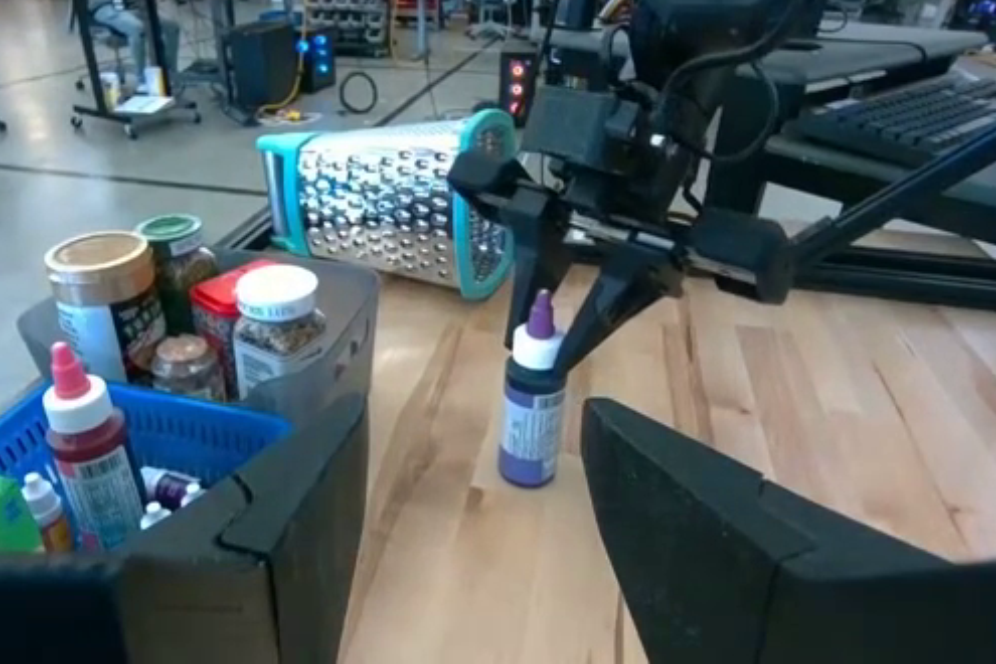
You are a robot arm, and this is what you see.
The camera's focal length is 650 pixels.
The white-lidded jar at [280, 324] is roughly 5 centimeters across.
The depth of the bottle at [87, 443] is 30 centimeters.
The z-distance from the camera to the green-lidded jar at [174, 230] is 43 centimeters.
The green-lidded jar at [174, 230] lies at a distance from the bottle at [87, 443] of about 18 centimeters.
